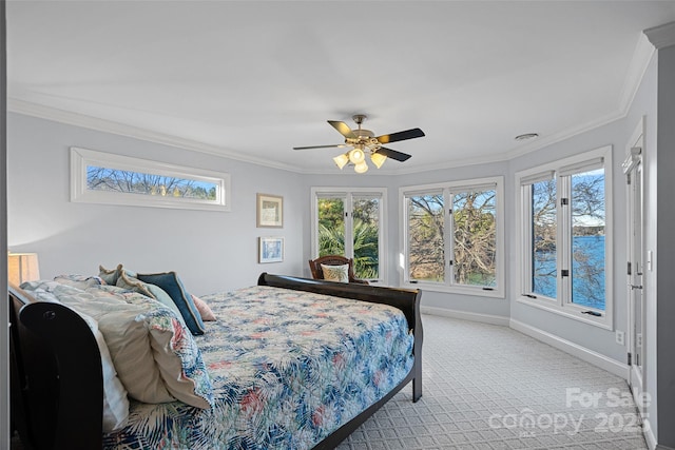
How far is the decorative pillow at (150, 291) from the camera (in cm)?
203.3
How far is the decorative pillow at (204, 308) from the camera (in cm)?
243.4
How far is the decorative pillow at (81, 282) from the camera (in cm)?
194.4
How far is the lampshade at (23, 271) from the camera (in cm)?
250.8
